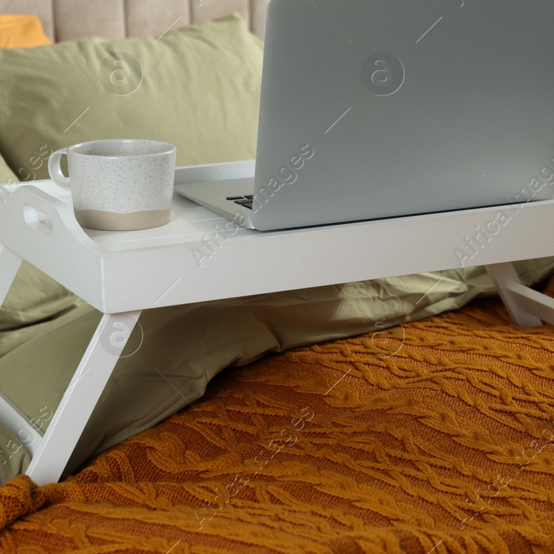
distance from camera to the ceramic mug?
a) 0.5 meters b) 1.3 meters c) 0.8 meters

b

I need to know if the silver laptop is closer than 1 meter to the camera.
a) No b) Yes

a

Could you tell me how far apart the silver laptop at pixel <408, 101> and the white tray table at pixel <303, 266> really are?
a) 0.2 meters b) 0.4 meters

a

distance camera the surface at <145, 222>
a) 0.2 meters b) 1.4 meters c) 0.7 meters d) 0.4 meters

b

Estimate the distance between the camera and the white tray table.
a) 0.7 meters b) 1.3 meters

b

